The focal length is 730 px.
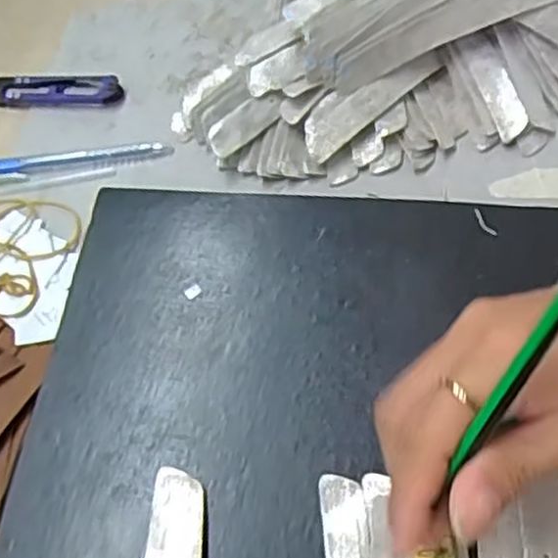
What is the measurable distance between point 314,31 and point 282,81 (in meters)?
0.033

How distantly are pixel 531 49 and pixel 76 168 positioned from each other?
27.2 cm

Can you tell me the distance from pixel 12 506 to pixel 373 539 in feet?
0.513

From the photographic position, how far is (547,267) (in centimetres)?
34.7

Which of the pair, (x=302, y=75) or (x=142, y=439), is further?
(x=302, y=75)

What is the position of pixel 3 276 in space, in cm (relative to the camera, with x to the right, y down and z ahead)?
(-14.2, -0.1, 39.1)

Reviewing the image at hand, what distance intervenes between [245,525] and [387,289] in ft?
0.415

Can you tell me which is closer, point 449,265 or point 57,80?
point 449,265

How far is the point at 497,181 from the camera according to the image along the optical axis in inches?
15.67

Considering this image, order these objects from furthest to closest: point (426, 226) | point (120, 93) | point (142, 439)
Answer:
point (120, 93)
point (426, 226)
point (142, 439)

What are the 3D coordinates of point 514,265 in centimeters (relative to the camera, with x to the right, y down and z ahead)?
(11.6, -0.7, 35.0)

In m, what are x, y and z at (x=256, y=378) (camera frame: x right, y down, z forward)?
(-0.010, 0.046, 0.339)

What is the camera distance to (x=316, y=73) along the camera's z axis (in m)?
0.402

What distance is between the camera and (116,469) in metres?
0.327

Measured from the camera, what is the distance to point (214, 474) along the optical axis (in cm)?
32.2

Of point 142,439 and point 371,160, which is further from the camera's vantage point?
point 371,160

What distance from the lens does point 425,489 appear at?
0.231m

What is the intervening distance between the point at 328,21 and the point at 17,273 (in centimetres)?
21.3

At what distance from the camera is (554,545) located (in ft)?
0.951

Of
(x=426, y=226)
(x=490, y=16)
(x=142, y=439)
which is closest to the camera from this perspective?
(x=142, y=439)

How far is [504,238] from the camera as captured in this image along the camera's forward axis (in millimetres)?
357

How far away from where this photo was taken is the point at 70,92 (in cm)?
45.0

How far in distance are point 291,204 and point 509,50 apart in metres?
0.165
